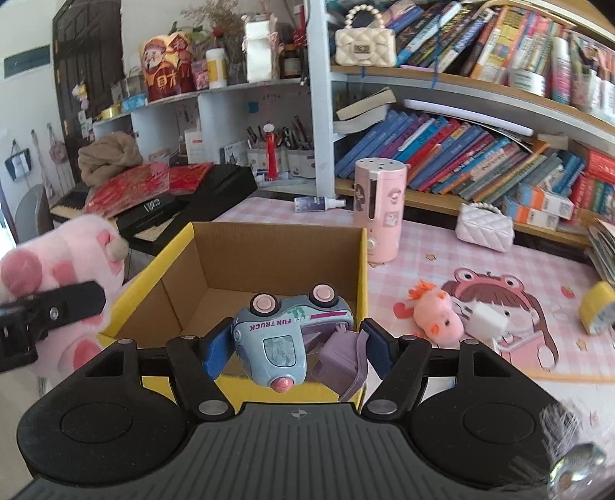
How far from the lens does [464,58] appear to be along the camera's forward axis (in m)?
0.450

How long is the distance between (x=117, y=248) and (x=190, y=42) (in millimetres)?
965

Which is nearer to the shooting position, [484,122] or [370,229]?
[370,229]

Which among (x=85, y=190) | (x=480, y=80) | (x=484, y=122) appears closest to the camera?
(x=480, y=80)

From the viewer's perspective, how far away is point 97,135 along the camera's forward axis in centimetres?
106.1

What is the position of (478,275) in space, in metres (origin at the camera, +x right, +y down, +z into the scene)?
(0.317, 0.041, 0.431)

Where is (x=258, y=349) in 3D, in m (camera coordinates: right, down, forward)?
(-0.016, 0.038, 0.108)

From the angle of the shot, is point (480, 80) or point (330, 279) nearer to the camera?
point (330, 279)

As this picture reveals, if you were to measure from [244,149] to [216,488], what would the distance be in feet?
3.326

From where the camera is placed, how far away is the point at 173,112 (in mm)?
1070

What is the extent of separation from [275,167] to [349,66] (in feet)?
1.022

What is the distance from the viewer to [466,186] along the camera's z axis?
0.596 m

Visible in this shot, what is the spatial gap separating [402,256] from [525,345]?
271 mm

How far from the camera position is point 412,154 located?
614 mm

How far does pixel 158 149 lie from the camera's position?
41.86 inches

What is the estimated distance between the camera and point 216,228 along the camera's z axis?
38.3cm

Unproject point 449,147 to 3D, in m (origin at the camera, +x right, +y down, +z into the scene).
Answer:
(0.352, -0.243, 0.565)

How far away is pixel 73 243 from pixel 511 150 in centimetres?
75.9

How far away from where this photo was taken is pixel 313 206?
2.129ft

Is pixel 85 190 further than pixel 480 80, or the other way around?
pixel 85 190

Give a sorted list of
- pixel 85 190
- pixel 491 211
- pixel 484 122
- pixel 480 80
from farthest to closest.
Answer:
pixel 85 190 → pixel 491 211 → pixel 484 122 → pixel 480 80

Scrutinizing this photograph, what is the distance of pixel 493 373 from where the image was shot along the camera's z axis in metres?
0.066

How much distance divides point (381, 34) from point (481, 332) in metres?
0.559
